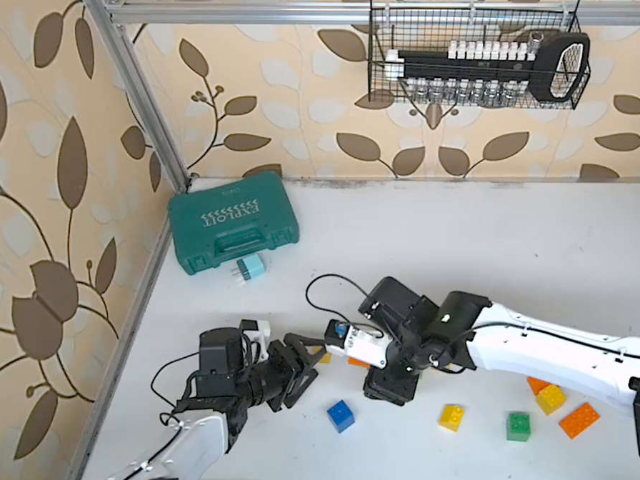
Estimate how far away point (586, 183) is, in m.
1.226
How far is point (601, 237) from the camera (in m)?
1.125
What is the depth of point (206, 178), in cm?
124.9
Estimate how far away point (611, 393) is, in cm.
49.0
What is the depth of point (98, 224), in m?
0.964
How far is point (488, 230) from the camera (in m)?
1.151
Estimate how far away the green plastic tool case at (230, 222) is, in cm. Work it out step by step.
Actual size: about 24.9 cm
Edges: (171, 239), (290, 204)
Apparent size = sqrt((290 - 171)^2 + (239 - 204)^2) = 124 px
Focal length: about 530 px
Distance from the camera = focal length * actual size / apparent size = 530 * 24.9 / 124 = 106.4 cm
